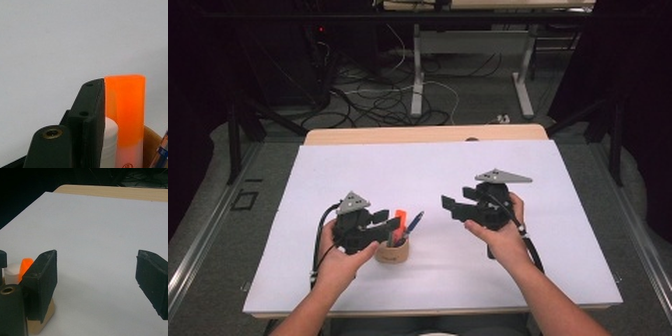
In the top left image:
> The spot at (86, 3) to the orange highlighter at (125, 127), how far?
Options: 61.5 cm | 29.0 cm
29.0 cm
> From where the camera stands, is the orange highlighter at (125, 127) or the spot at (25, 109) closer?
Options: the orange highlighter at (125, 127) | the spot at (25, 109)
the orange highlighter at (125, 127)
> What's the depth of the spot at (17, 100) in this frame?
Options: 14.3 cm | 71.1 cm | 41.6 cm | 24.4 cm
24.4 cm
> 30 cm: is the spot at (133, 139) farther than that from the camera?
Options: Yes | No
No
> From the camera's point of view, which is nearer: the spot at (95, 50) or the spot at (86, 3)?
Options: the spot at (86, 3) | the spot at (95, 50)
the spot at (95, 50)
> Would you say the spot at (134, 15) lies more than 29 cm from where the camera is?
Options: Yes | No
Yes
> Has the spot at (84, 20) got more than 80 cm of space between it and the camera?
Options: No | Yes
No
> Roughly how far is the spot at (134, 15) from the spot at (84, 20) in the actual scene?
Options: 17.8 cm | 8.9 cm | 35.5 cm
8.9 cm
